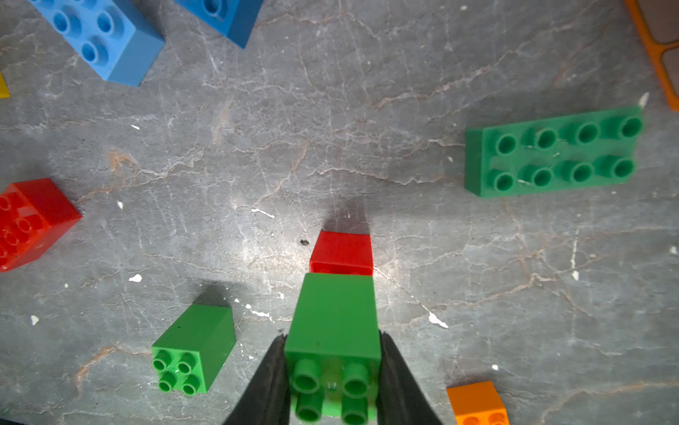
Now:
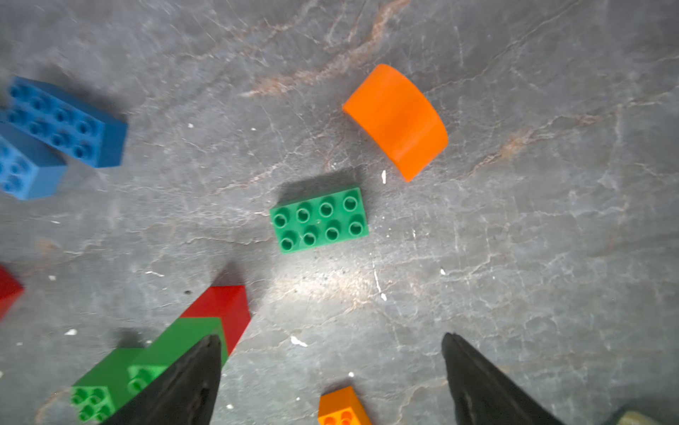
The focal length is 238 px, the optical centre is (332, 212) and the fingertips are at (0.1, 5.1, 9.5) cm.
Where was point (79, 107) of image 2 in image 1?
out of view
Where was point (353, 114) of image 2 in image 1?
out of view
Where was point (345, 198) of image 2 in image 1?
[625, 118]
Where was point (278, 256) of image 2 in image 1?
[445, 206]
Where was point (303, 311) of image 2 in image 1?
[457, 283]
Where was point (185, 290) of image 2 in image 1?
[301, 239]
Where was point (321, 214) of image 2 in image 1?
[577, 141]
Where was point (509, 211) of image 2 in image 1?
out of view
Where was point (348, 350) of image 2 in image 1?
[501, 337]
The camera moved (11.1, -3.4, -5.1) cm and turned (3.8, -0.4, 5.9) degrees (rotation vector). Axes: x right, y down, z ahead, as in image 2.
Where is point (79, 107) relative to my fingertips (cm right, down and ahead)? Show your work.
In image 1: out of view, so can't triangulate
Depth by eye ≈ 15.9 cm
Right of the camera ≈ -17.0 cm
Down from the camera ≈ -6.5 cm
From the fingertips = (right, down, depth) − fingertips = (-17.0, -6.5, 15.9) − (0.1, 5.1, 9.5) = (-17.1, -11.6, 6.4) cm
Between the fingers? no
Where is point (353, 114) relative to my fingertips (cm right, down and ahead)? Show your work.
In image 1: out of view, so can't triangulate
Depth by eye ≈ 13.4 cm
Right of the camera ≈ 1.2 cm
Down from the camera ≈ -5.1 cm
From the fingertips = (right, down, depth) − fingertips = (1.2, -5.1, 13.4) − (0.1, 5.1, 9.5) = (1.1, -10.2, 3.9) cm
Between the fingers? no
